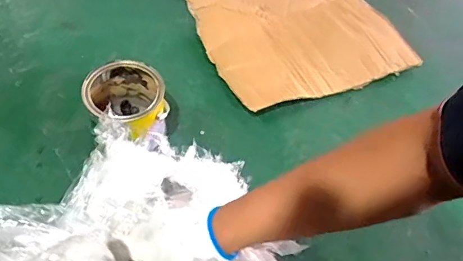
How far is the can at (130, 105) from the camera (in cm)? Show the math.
Opposite edges: (83, 80), (166, 132)
Real size ~ 20.6 cm
Apparent size = sqrt((166 - 83)**2 + (132 - 80)**2) = 98 px
Focal length ~ 440 px
Depth = focal length * real size / apparent size = 440 * 20.6 / 98 = 92.5 cm
